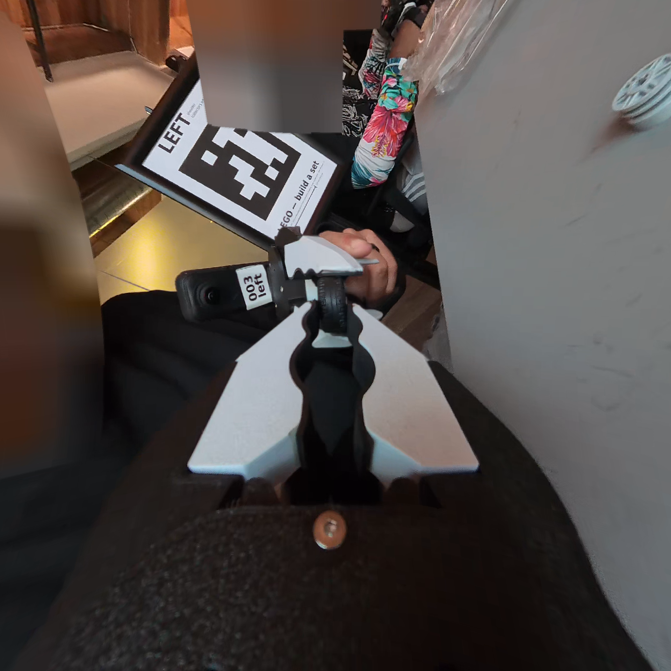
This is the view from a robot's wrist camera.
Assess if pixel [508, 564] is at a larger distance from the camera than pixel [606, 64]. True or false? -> False.
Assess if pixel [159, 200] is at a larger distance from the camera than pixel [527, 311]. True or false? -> True.
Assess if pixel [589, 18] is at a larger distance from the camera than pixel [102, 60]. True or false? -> False.
